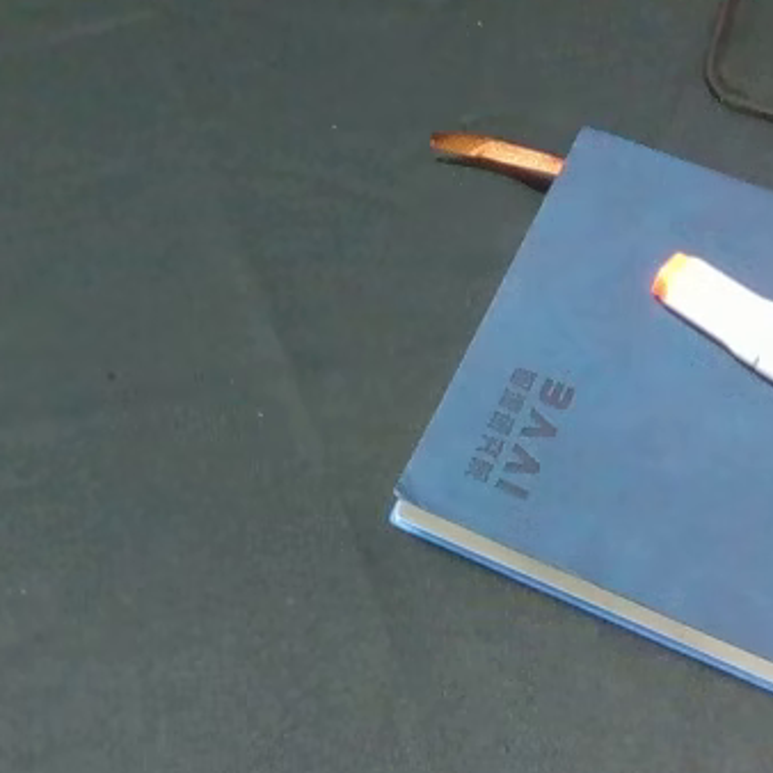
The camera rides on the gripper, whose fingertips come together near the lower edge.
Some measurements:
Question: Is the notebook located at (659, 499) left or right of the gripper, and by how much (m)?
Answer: About 0.106 m to the right, I think.

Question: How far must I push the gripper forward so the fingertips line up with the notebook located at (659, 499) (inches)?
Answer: That'd be 9.2 in.

